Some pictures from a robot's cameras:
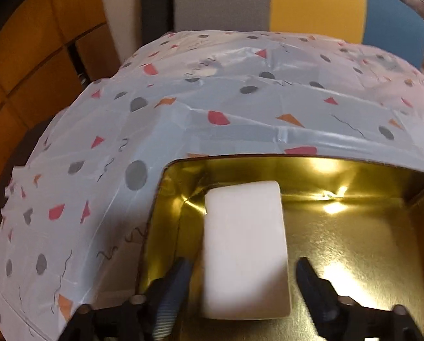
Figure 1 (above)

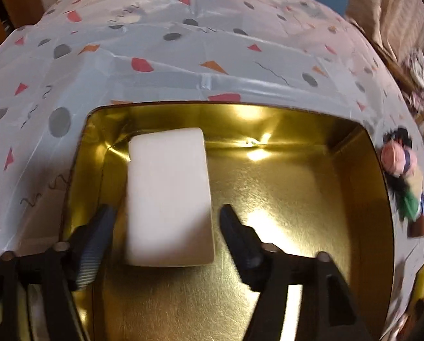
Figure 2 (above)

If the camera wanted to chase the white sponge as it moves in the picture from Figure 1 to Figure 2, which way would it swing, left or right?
left
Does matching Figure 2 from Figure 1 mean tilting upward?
no
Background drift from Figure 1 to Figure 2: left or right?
left
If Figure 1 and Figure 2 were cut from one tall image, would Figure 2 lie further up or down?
down
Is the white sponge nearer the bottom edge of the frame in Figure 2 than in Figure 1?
no
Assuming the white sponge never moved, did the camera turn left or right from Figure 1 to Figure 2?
right
